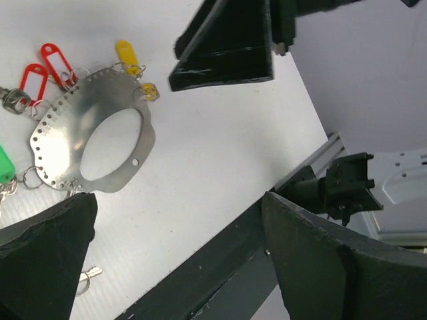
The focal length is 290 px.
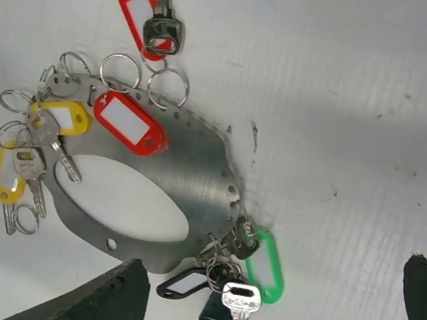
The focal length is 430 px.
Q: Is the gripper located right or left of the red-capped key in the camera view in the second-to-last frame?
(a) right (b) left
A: (a) right
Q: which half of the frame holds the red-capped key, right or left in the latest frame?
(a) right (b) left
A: (b) left
